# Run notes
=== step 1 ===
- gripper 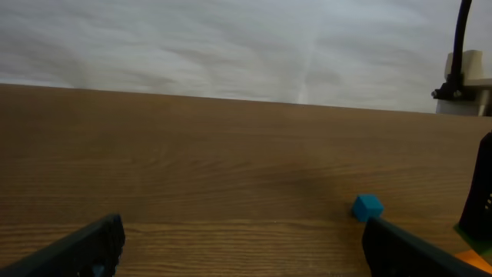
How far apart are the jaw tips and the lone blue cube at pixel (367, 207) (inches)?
Measured at the fingertips, my distance to the lone blue cube at pixel (367, 207) is 11.8 in.
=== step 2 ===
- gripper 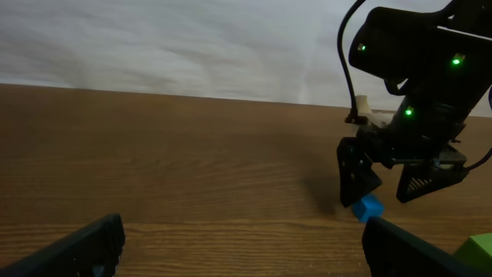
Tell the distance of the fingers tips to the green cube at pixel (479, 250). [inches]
The distance from the fingertips to the green cube at pixel (479, 250) is 9.7 in.
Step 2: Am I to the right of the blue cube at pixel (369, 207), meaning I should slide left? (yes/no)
No.
